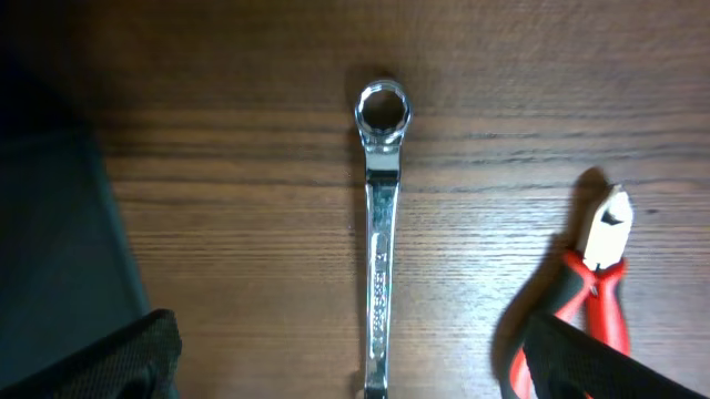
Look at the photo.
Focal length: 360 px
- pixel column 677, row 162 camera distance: 128 mm
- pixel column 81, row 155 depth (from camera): 129 mm
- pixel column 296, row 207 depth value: 140 mm
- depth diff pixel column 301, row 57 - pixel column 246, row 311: -44 mm
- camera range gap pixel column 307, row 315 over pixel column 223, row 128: 33 mm
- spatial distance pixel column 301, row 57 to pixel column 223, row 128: 38 mm
